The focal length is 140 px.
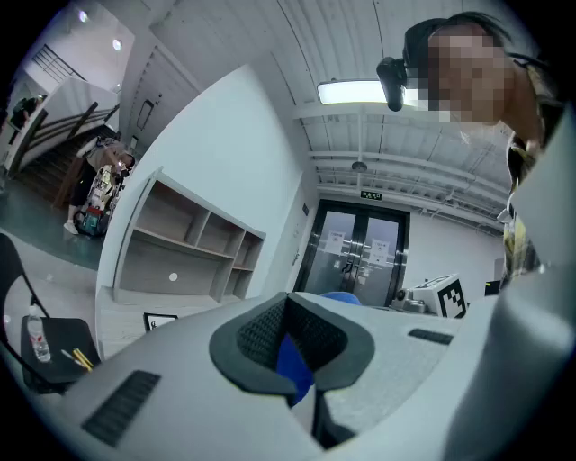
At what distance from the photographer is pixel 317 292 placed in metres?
2.526

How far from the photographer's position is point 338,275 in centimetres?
248.6

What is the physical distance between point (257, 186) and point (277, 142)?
0.539 metres

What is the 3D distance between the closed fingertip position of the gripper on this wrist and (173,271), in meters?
0.862

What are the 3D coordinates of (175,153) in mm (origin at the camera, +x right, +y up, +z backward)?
(-566, 387, -523)

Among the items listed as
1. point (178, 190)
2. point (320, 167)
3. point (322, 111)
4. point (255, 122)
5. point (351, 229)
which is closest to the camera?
point (178, 190)

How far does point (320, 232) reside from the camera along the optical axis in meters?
2.858

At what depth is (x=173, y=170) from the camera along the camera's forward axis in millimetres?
538

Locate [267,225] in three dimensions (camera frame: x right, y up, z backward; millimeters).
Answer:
(-202, 41, -1396)

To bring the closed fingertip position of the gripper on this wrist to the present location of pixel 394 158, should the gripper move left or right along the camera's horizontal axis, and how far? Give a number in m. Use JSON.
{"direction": "right", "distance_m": 1.471}

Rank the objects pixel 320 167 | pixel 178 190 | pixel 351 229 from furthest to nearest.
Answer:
pixel 351 229 > pixel 320 167 > pixel 178 190

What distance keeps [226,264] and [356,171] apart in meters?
1.870

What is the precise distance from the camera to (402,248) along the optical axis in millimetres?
2189

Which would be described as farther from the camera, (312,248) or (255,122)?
(312,248)

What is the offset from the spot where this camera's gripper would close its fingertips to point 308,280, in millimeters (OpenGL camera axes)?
(421, -988, -2540)

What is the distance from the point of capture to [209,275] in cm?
85.9

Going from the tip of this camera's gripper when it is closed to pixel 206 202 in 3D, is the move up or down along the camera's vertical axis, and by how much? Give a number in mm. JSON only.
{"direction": "up", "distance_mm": 219}

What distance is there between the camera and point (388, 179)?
6.398 ft

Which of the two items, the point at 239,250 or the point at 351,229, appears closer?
the point at 239,250

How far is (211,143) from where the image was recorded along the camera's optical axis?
682 millimetres

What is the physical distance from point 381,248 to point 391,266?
1.317ft

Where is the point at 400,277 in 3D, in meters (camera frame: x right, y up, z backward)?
(2.117, -0.902, -2.016)

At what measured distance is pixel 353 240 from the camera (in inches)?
102.22

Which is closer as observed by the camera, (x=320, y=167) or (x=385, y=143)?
(x=385, y=143)

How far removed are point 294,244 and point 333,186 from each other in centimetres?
140.1

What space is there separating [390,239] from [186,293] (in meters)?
3.180

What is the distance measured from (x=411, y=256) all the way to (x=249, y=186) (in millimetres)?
2946
